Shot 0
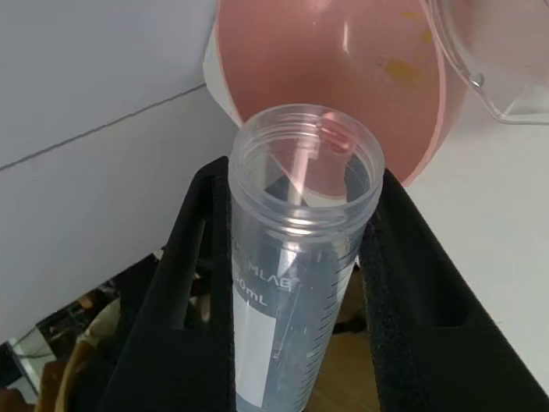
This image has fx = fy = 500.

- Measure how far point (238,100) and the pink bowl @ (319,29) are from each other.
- 0.067m.
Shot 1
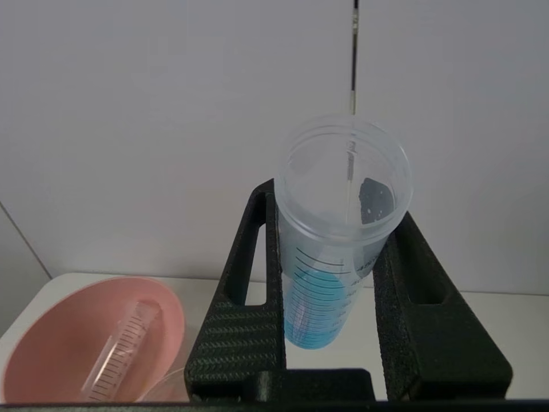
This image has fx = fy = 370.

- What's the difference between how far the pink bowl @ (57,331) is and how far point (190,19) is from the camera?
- 0.081m.
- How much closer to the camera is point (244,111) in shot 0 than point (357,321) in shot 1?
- 0.088m.
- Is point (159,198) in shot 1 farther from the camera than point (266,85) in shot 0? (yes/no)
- Yes.
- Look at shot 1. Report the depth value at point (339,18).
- 0.269m.
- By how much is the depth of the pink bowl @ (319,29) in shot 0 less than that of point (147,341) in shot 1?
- 0.071m.
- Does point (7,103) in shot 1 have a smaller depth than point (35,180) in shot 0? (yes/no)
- Yes.
